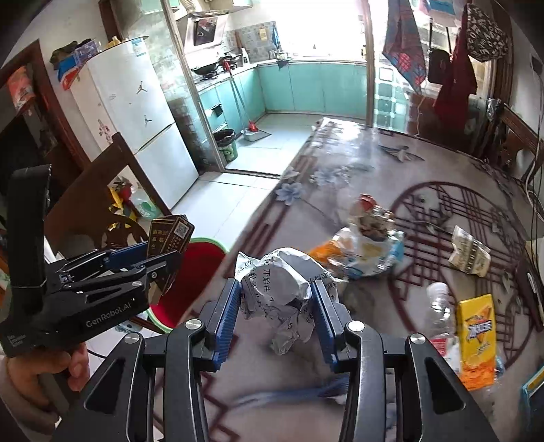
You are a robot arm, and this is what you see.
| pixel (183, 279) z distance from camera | 54.5 centimeters |
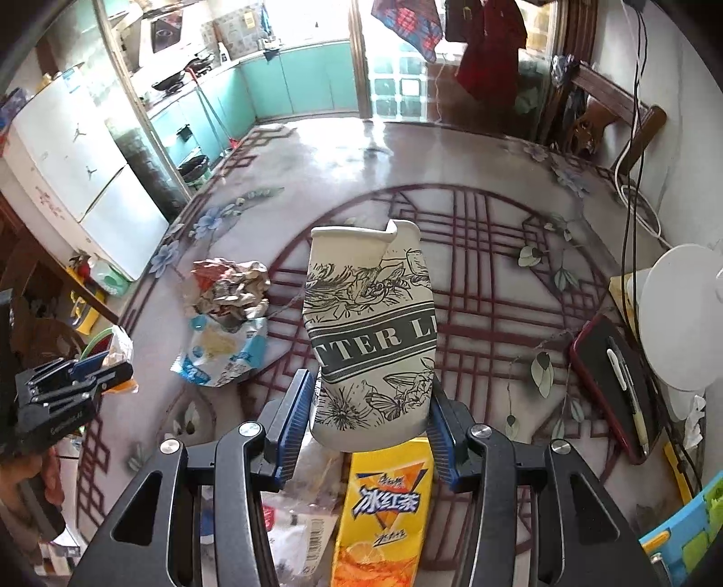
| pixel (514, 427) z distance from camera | 19.2 centimeters |
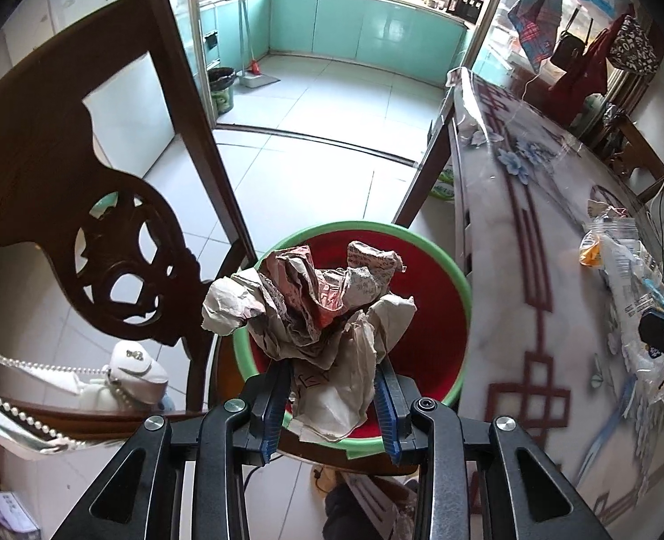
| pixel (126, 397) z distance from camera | 22.8 centimeters |
